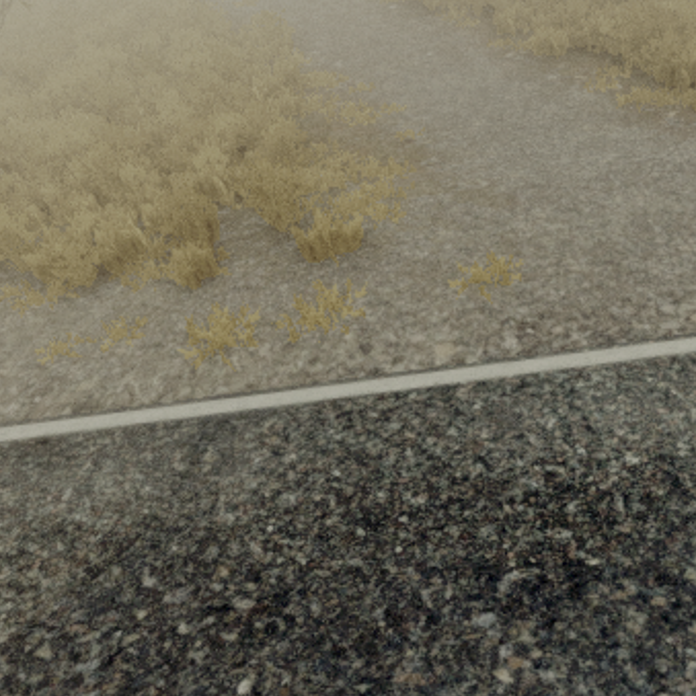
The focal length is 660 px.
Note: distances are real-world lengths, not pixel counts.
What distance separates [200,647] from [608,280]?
4221 millimetres

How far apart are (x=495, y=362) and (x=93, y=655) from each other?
309 cm

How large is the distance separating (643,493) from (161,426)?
324 cm

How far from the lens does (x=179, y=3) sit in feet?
48.6

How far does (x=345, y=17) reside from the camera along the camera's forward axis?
14.3 m

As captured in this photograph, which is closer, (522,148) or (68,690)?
(68,690)

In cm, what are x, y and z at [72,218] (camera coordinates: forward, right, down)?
(803, -310, -144)

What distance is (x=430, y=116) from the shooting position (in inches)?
371

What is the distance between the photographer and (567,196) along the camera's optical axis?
667cm

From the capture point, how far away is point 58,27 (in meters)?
14.8

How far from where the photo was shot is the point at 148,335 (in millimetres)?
6002

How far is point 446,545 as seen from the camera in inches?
137

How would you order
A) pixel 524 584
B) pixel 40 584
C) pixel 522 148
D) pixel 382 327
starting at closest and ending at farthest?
pixel 524 584, pixel 40 584, pixel 382 327, pixel 522 148

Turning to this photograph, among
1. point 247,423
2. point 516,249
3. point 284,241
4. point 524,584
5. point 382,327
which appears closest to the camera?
point 524,584

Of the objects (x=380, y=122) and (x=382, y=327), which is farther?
(x=380, y=122)

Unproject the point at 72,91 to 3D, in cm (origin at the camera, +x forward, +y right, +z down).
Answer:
(1145, -435, -408)

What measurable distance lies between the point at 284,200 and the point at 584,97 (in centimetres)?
489

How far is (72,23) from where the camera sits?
14.7 m

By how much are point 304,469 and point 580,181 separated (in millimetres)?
4597

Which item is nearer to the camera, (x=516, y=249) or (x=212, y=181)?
(x=516, y=249)

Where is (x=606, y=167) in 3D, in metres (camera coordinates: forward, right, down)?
(7.03, 2.82, -1.93)

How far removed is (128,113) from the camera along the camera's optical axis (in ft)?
35.0

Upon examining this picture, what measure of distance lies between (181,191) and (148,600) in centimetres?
419
